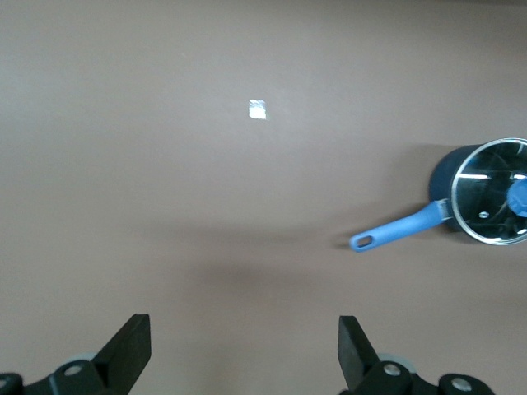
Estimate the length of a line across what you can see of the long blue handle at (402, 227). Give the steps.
Real size ≈ 16.3 cm
Edges: (352, 249), (443, 210)
Size in the image = √((443 - 352)² + (249 - 210)²) = 99 px
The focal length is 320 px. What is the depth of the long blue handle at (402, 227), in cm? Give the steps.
Depth = focal length × real size / size in the image = 320 × 16.3 / 99 = 52.7 cm
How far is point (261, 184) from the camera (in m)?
0.58
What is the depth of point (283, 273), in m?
0.60
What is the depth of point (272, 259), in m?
0.60
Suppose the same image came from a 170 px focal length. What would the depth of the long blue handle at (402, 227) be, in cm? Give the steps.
Depth = focal length × real size / size in the image = 170 × 16.3 / 99 = 28.0 cm
